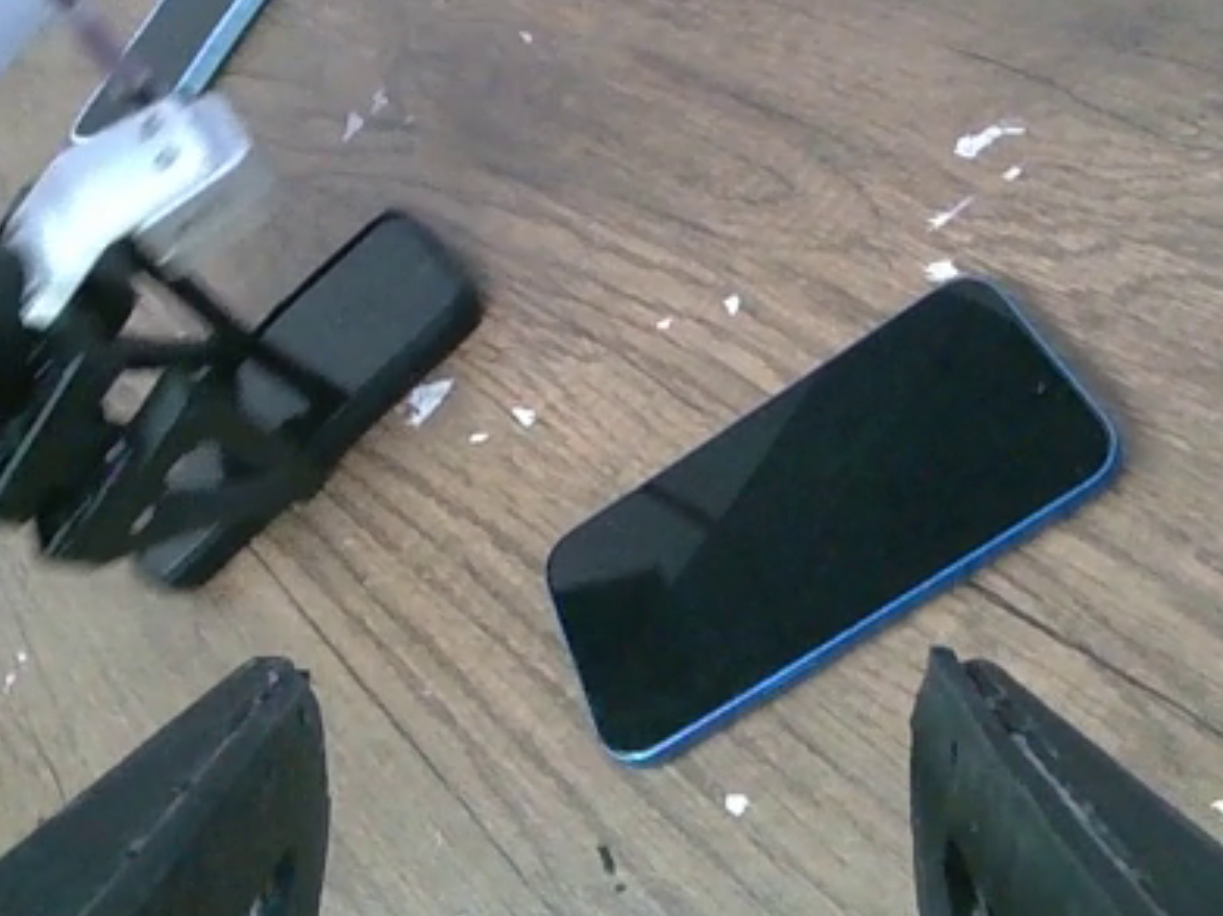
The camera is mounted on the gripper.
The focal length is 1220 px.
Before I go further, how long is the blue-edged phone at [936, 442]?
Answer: Around 14.6cm long.
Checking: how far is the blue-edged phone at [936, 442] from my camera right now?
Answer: 30.4cm.
